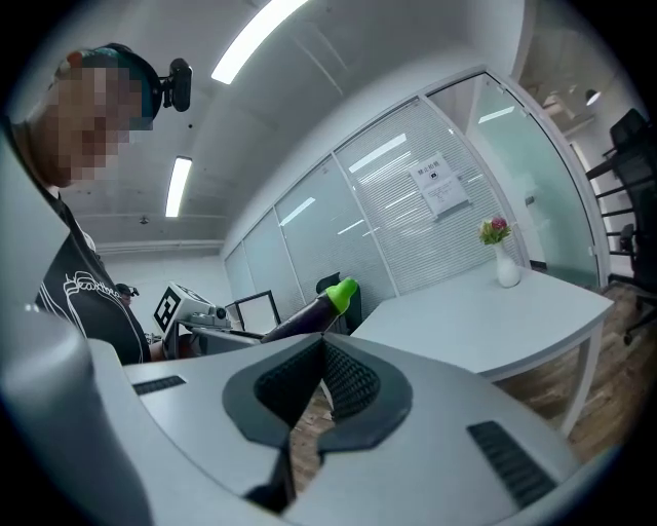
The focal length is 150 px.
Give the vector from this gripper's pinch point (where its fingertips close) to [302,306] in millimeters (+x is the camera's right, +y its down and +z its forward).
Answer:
(-326, 561, 1867)

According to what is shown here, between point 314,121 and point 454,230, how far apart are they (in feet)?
6.951

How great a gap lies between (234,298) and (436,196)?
3.899m

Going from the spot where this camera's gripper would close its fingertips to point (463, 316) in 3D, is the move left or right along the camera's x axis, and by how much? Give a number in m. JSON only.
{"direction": "right", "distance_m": 0.556}

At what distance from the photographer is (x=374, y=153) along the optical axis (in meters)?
1.323

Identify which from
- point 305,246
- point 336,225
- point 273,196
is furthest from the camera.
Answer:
point 273,196

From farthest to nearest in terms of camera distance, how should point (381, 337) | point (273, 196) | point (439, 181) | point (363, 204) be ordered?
1. point (273, 196)
2. point (363, 204)
3. point (439, 181)
4. point (381, 337)

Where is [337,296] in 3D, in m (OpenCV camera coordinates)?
(0.008, 0.032, 0.133)

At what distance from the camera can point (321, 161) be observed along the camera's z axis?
5.430 ft

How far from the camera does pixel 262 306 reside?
5.020ft

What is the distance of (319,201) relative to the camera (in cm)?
172.4

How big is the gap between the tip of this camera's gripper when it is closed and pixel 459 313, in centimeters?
73.1

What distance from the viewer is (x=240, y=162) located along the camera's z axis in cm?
247.8

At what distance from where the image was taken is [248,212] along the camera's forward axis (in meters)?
2.552

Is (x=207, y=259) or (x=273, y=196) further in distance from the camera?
(x=207, y=259)

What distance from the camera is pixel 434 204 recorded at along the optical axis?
1087 millimetres

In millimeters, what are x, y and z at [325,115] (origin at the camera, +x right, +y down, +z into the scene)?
(-23, -1873, 1586)

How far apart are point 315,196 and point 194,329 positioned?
71.02 inches

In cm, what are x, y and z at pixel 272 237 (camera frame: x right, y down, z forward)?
(-81.8, -32.7, 221.7)

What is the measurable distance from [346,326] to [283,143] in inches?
102.52

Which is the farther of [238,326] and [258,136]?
[258,136]

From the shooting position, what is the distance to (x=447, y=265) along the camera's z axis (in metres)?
1.076

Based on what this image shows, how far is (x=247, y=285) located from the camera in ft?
8.958

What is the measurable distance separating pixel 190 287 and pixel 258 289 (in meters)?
1.769

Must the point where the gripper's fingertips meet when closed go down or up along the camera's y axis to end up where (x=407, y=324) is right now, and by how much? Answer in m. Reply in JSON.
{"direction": "down", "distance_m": 0.274}

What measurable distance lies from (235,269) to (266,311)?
1996mm

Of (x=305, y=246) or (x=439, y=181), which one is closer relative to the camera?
(x=439, y=181)
